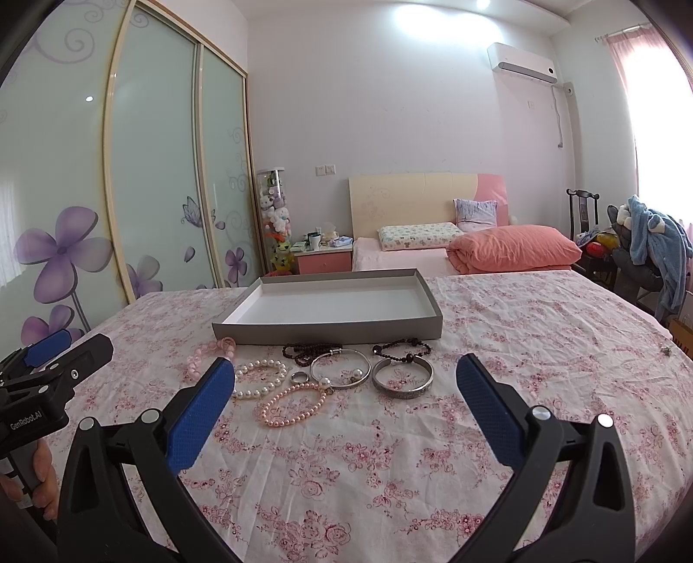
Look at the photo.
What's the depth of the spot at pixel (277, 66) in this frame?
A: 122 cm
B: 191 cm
B
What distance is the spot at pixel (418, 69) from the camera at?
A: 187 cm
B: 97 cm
A
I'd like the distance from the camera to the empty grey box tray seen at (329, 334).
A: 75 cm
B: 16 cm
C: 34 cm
C
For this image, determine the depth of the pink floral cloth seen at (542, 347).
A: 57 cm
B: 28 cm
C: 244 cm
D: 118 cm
B
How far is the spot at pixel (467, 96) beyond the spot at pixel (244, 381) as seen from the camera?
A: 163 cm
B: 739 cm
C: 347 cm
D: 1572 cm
A
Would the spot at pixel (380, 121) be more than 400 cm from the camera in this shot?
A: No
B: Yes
A
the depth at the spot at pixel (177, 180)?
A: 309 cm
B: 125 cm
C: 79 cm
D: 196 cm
B
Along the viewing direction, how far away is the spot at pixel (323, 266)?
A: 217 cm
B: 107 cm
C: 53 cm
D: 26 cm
A
